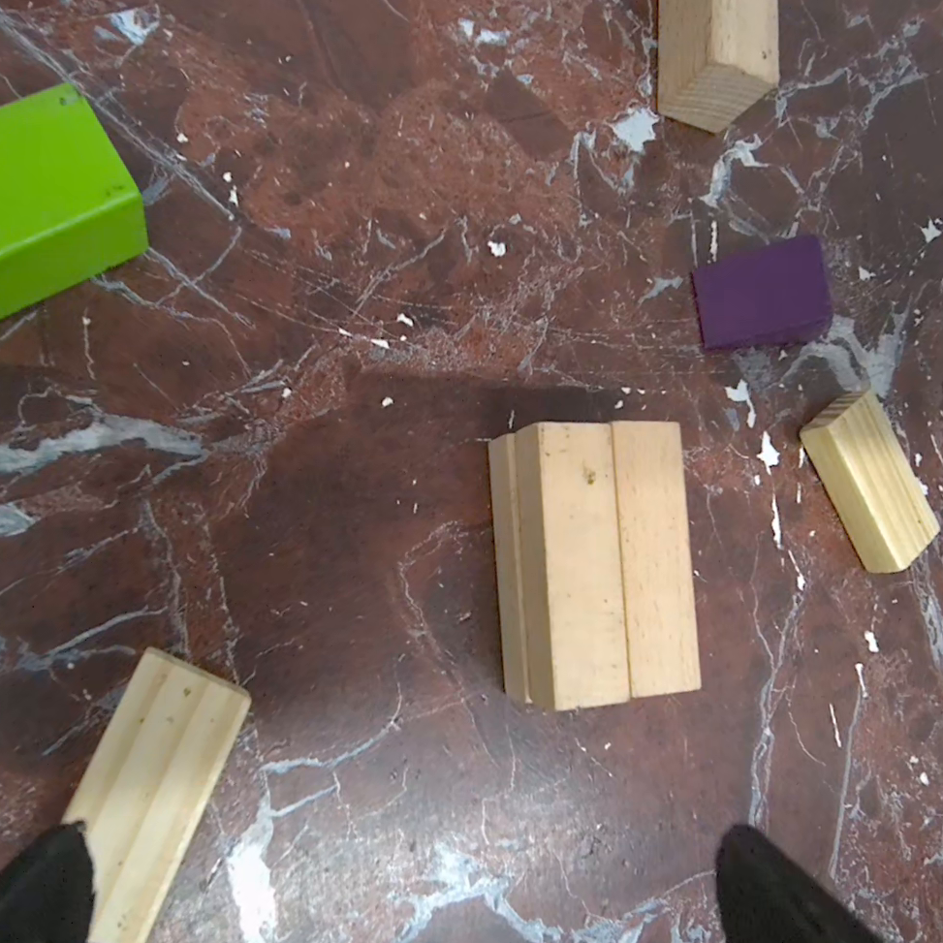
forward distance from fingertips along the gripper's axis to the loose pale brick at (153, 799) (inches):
2.0
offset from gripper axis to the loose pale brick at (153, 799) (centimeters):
left: 6.1, down: 4.5
